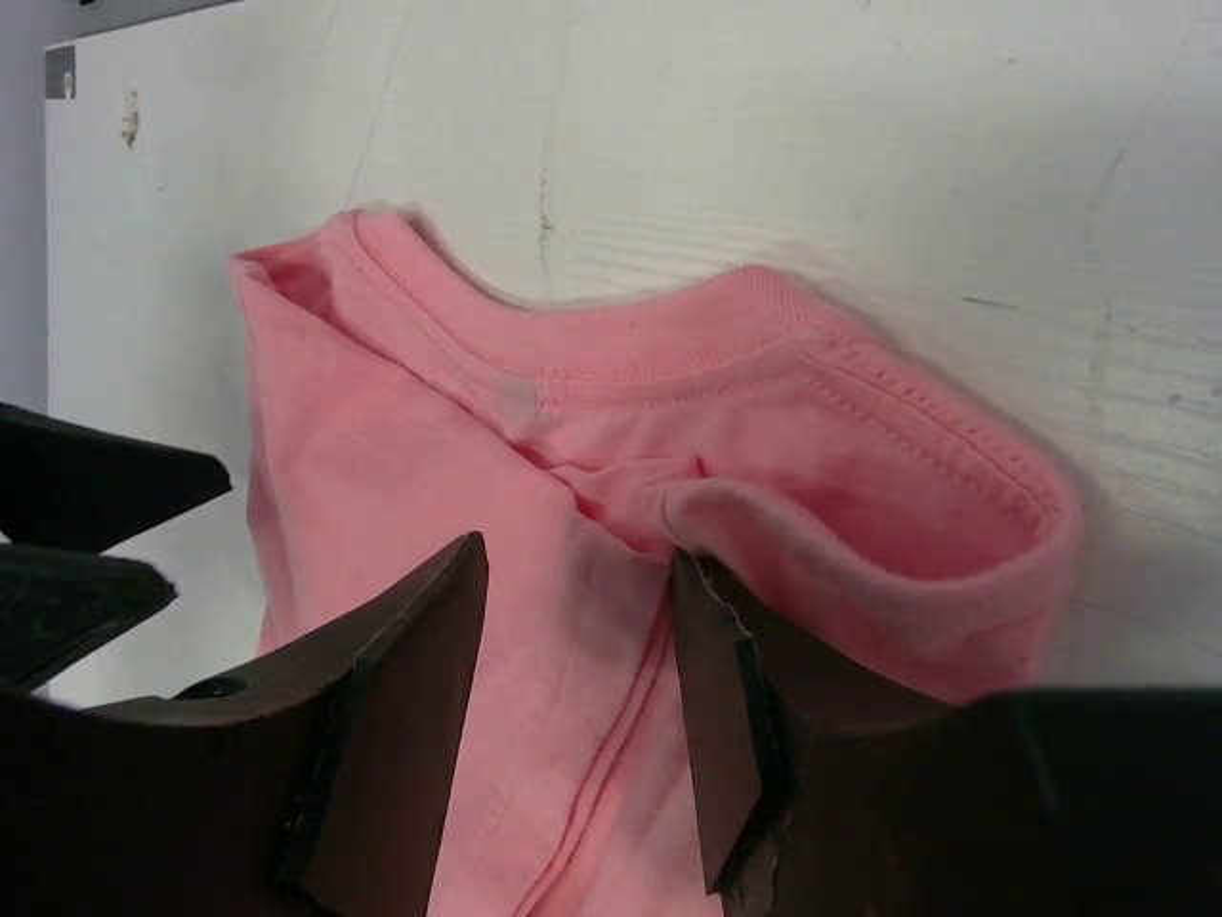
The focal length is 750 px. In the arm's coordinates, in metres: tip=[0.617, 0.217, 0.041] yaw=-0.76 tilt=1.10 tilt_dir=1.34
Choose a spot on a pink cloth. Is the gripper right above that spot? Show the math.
Pink cloth: pixel (728, 419)
Where the gripper would land: (602, 550)
Error right in the picture ≈ 0.028 m
Error up in the picture ≈ 0.026 m
Picture right, in the arm's axes = (cos(yaw), sin(yaw)) = (cos(-0.76), sin(-0.76)) = (0.725, -0.689)
Picture up, in the arm's axes = (-sin(yaw), cos(yaw)) = (0.689, 0.725)
Move = error right × picture right + error up × picture up = 0.028 × (0.725, -0.689) + 0.026 × (0.689, 0.725) = (0.038, 0.000) m
New position = tip + move = (0.617, 0.217) + (0.038, 0.000) = (0.655, 0.217) m
Distance to move = √(0.038² + 0.000²) = 0.038 m
Lined up (within 0.02 m)? 0.038 ≥ 0.02, so no
